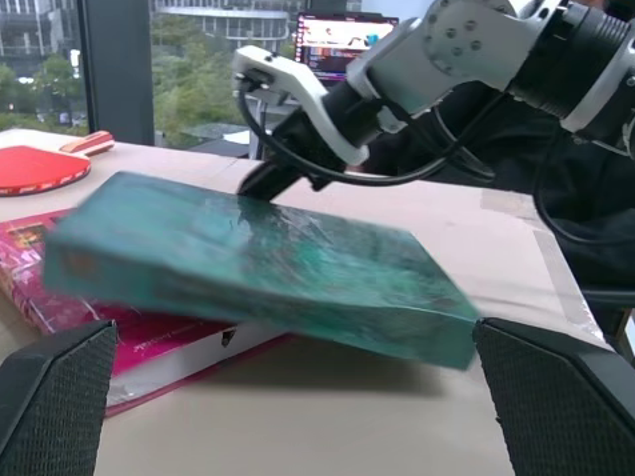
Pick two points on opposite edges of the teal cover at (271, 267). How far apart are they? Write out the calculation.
Actual size ≈ 23.8 cm
Edge pixels: (58, 225), (474, 308)
Size in pixels = √((474 - 58)² + (308 - 225)²) = 424 px
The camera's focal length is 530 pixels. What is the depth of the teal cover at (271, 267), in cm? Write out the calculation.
Depth = focal length · actual size / size in pixels = 530 · 23.8 / 424 = 29.8 cm
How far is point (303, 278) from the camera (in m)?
0.299
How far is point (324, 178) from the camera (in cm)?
39.5
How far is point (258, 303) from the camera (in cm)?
27.9
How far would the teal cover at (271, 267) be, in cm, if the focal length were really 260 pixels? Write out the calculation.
Depth = focal length · actual size / size in pixels = 260 · 23.8 / 424 = 14.6 cm
